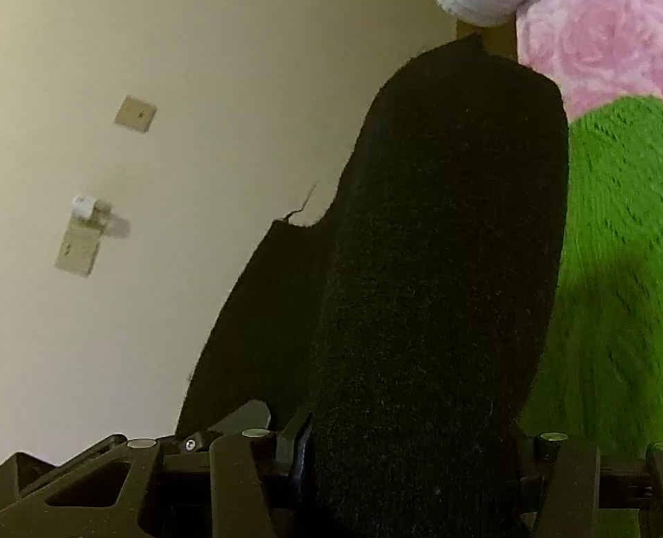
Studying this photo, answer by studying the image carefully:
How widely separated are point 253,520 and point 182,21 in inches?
57.41

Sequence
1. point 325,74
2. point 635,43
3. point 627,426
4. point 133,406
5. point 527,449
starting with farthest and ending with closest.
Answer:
1. point 325,74
2. point 133,406
3. point 635,43
4. point 627,426
5. point 527,449

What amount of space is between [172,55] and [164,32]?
0.080 m

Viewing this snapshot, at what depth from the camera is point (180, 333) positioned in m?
1.097

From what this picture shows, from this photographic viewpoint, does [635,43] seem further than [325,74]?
No

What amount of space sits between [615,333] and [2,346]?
1119 mm

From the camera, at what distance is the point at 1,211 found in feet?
3.303

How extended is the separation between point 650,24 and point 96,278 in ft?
3.542

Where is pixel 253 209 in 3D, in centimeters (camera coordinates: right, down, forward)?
(-18.5, -14.0, 123.1)

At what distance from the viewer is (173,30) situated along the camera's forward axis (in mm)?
1259

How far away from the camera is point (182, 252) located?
1145 mm

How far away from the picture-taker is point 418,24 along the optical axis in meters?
1.623

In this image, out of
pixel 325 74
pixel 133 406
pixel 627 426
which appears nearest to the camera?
pixel 627 426

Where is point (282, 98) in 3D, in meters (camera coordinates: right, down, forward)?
(-0.138, -0.449, 1.336)

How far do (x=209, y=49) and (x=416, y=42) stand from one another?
27.03 inches

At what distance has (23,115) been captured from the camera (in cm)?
106.4

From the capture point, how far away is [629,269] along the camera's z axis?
22.2 centimetres

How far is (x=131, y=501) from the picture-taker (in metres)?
0.070

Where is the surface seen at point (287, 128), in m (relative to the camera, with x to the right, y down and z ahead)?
(-0.118, -0.361, 1.321)

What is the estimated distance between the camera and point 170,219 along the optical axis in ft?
3.786

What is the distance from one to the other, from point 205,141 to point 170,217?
0.697 feet

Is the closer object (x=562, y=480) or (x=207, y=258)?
(x=562, y=480)

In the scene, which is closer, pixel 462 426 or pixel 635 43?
pixel 462 426
